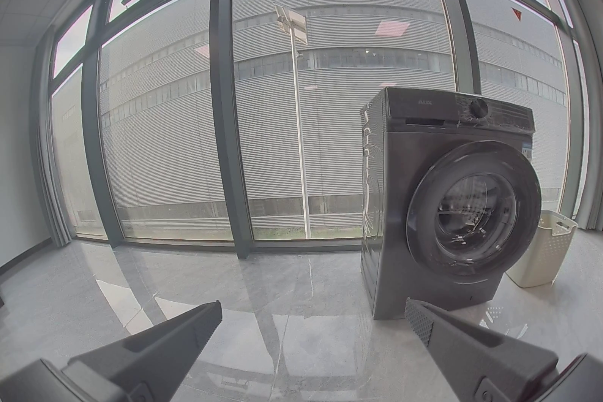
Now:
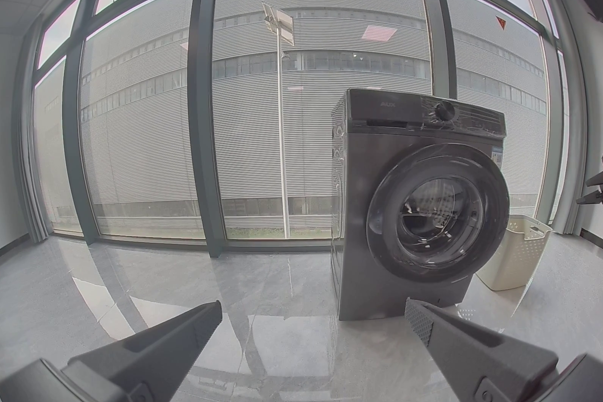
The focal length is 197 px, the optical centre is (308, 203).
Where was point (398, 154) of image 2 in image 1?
[436, 152]
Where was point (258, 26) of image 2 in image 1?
[273, 26]
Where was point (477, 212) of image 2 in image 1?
[509, 209]
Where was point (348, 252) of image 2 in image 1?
[386, 251]
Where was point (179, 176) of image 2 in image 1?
[205, 179]
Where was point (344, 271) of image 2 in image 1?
[382, 270]
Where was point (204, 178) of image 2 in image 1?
[232, 180]
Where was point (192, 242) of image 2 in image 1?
[218, 243]
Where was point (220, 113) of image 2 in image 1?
[240, 114]
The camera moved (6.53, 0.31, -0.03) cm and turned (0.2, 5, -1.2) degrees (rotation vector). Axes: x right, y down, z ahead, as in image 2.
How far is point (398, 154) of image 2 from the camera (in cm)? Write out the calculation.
Same point in image 1: (436, 152)
Lens distortion: too large to triangulate
Estimated depth ~ 51.5 cm
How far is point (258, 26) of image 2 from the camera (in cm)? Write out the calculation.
Same point in image 1: (273, 26)
Lens distortion: too large to triangulate
Estimated depth ~ 91.3 cm
